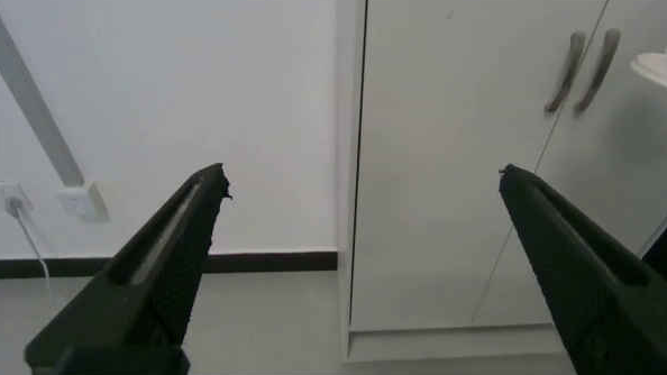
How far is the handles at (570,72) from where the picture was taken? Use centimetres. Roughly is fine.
Somewhere near 40 centimetres.
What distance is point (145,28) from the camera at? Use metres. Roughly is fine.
I'd say 0.62 metres.
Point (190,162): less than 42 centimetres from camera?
No
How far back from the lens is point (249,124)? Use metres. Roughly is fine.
I'd estimate 0.73 metres.
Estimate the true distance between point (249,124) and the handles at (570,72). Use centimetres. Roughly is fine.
approx 54 centimetres
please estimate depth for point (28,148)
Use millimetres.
Roughly 728 millimetres from the viewpoint.
